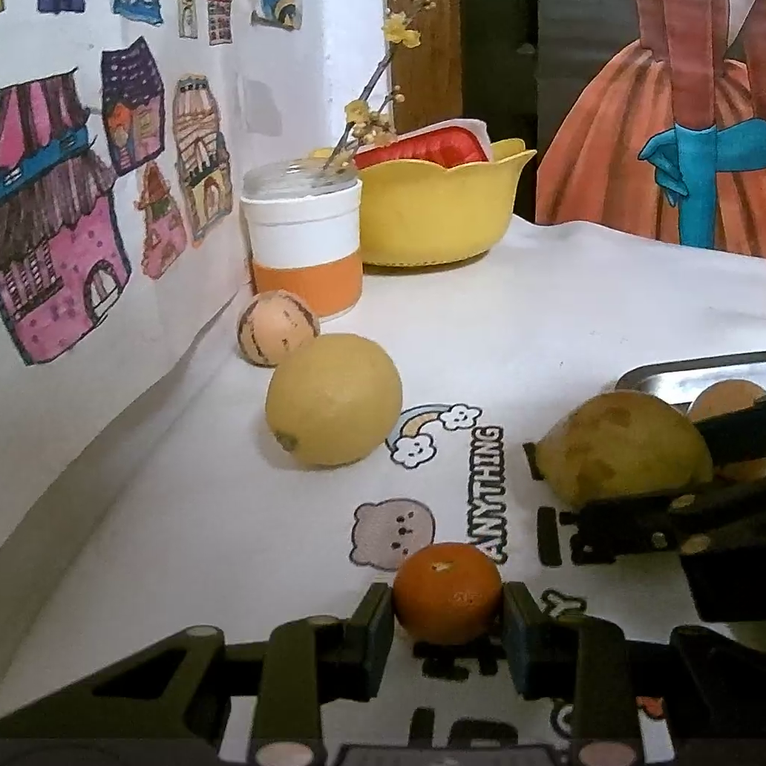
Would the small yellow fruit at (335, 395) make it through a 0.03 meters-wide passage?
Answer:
no
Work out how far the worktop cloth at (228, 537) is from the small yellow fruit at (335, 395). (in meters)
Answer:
0.071 meters
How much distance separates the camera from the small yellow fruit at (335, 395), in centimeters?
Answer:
21.2 centimeters
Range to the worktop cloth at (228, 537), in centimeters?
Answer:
20.5 centimeters
